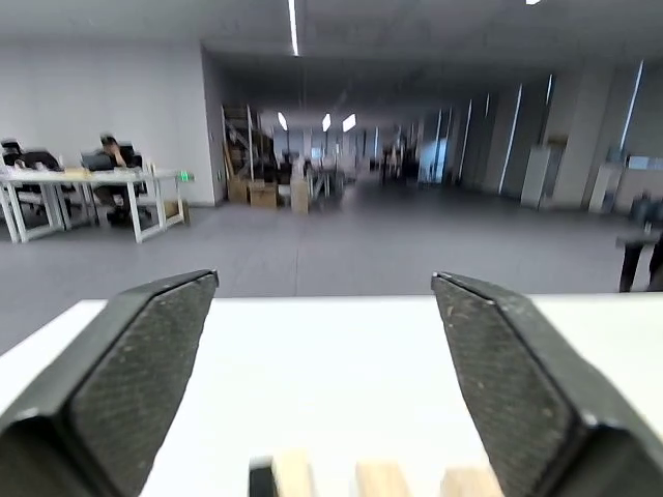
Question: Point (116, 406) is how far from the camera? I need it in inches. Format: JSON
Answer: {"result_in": 2.6}

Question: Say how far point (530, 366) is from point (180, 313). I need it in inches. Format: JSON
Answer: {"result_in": 3.1}

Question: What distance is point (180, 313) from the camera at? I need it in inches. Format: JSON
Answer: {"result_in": 3.1}

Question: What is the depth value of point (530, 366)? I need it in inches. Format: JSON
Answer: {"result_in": 2.4}

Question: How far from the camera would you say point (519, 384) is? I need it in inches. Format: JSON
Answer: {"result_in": 2.5}

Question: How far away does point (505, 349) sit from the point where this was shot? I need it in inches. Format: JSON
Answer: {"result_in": 2.6}

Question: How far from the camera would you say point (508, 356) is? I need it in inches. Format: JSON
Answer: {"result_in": 2.5}

